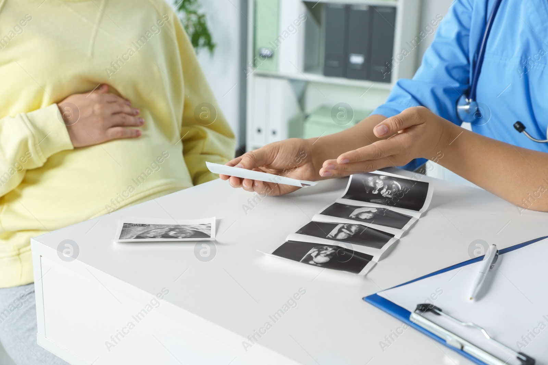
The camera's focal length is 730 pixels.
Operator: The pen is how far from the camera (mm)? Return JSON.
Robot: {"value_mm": 1032}
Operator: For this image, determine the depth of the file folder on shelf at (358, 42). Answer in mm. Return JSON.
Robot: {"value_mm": 2900}
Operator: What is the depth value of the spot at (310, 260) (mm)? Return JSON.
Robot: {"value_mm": 1074}
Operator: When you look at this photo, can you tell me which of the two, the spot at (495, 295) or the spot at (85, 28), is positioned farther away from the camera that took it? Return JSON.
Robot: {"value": "spot at (85, 28)"}
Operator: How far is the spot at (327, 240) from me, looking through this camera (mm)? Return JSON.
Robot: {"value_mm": 1123}
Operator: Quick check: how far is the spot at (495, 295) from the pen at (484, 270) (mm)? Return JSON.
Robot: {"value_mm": 46}
